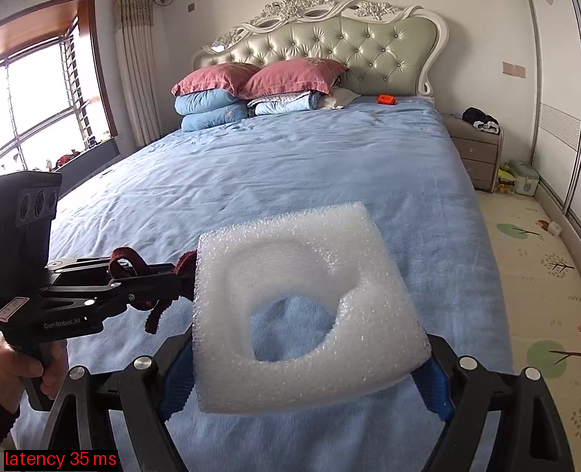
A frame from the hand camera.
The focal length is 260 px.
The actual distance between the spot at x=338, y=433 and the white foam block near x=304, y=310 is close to 126 mm.
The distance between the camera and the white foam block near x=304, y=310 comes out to 245 mm.
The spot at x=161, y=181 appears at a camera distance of 715 mm.
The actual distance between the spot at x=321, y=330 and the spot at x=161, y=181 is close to 703 mm.
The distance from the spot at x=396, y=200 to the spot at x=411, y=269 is 160 mm.
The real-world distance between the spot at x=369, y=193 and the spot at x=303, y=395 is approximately 395 mm.
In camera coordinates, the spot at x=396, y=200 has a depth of 389 mm.
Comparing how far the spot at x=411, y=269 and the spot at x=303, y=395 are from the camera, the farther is the spot at x=411, y=269.
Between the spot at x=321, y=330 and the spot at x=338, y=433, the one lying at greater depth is the spot at x=321, y=330.
